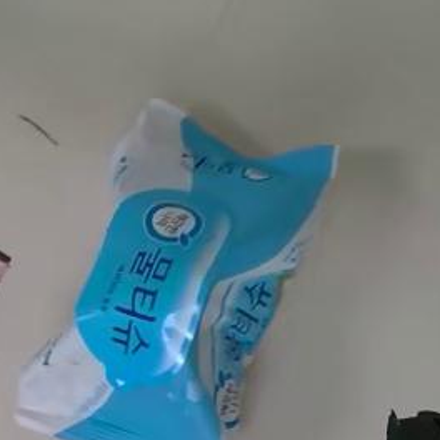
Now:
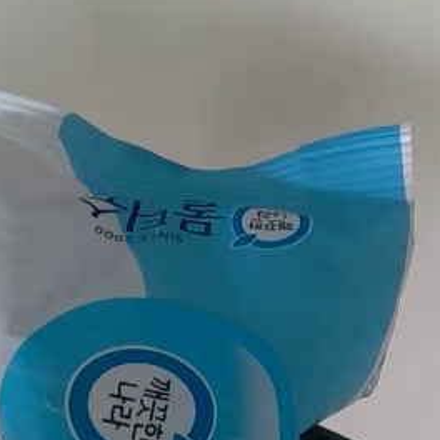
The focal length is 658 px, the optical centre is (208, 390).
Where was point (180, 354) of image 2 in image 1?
moved
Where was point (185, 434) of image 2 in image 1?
moved
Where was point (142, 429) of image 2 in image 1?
moved
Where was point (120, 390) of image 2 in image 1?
moved
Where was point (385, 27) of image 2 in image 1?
out of view
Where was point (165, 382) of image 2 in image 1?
moved
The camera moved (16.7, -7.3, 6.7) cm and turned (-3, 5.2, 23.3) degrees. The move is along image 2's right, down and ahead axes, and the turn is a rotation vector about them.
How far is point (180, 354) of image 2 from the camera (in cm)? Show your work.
In image 1: it moved, so can't triangulate
Depth by eye ~ 8.7 cm
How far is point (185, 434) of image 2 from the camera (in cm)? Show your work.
In image 1: it moved, so can't triangulate
Depth by eye ~ 8.4 cm
